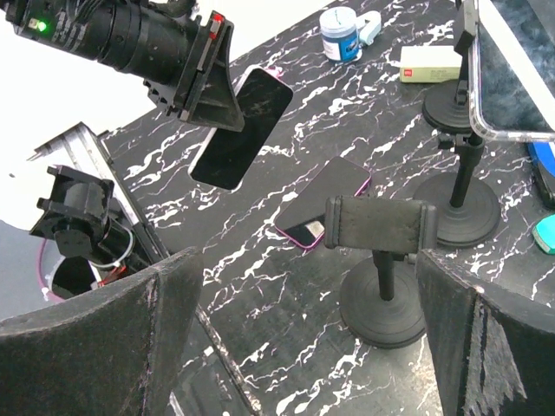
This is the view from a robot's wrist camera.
**Question:** If the gripper slid straight sideways into the phone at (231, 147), which side of the phone, as the camera sees it, would take the hit, left or right?
**Answer:** right

**Question:** Reading the camera's view from left to right, is the gripper reached after the phone?
**Answer:** yes

